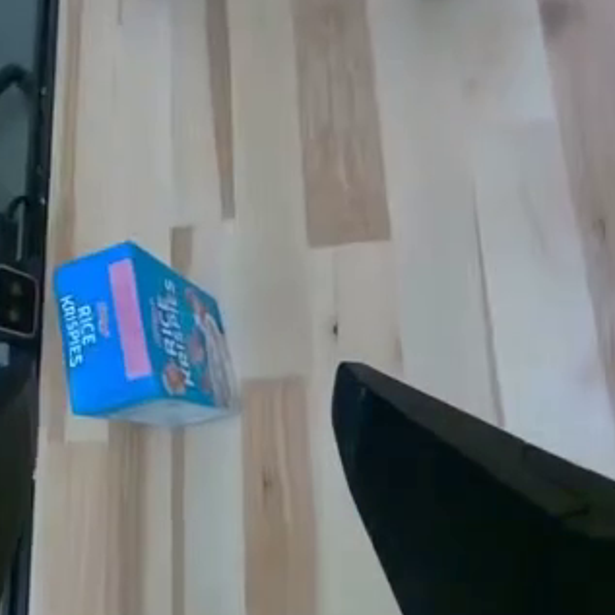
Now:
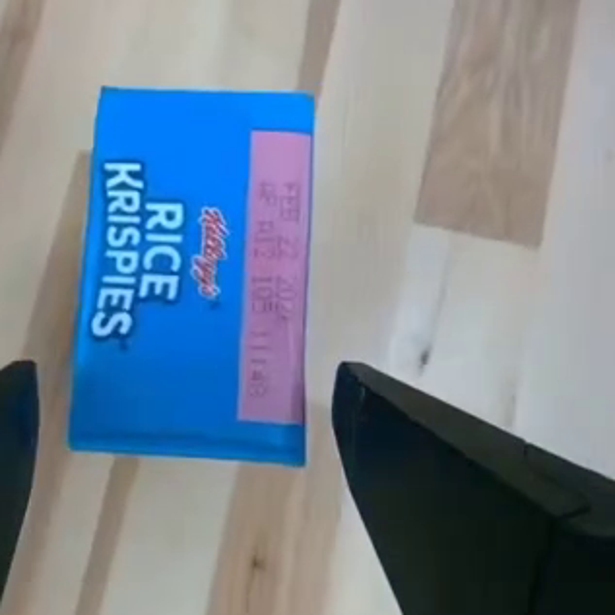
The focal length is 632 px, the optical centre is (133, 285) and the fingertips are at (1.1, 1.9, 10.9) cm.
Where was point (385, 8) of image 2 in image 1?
[258, 128]
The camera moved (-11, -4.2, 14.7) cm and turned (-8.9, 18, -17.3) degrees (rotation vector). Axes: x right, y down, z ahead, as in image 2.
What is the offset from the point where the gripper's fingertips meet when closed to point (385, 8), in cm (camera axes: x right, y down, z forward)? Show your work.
Same point in image 1: (258, 128)
Lens distortion: small
Without the rotation = (258, 128) rotated by (8.9, -18, 17.3) degrees = (119, 41)
Shift in x = 119 - 385 = -266 px
Pixels from centre = 119 - 133 = -14 px
Depth = (focal length × move right - pixels from centre × move ahead) / shift = (632 × (-11) - (-14) × 14.7) / (-266) = (-6952 - (-205.8)) / (-266) = -6746.2 / (-266) = 25.4 cm
Right of the camera ≈ 10.2 cm
Down from the camera ≈ -11.2 cm
From the fingertips = (right, down, depth) - fingertips = (10.2, -11.2, 25.4) - (1.1, 1.9, 10.9) = (9.1, -13.1, 14.5) cm
Would closing now pinch that exact spot? no
